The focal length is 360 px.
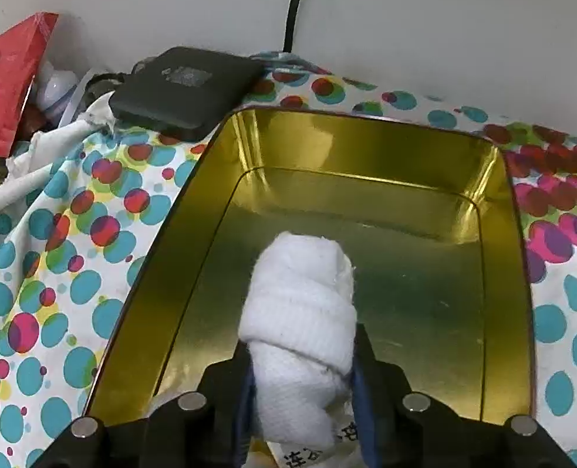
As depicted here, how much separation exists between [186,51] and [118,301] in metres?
0.243

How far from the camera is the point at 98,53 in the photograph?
0.349 metres

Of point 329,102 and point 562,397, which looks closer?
point 562,397

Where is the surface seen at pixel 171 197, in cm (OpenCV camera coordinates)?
(-7.8, -2.4, 23.1)

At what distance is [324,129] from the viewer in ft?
0.636

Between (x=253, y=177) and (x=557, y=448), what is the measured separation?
20.8 cm

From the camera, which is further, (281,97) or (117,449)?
(281,97)

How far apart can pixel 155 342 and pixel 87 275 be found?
0.088 m

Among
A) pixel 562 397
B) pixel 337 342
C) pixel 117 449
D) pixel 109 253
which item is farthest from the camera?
pixel 109 253

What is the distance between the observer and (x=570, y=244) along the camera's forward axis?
18.5 cm

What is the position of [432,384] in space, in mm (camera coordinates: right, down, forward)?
(68, 71, 150)

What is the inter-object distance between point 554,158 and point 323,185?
0.648 ft

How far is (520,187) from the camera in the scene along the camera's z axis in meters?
0.215

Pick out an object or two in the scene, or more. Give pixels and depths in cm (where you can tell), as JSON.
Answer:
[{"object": "gold metal tin", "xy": [369, 129], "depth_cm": 18.7}, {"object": "rolled white sock", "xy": [302, 295]}]

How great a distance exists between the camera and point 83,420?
0.066m

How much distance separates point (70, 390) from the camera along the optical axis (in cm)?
16.0

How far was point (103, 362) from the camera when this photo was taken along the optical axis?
115mm

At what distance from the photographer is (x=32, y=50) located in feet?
0.938
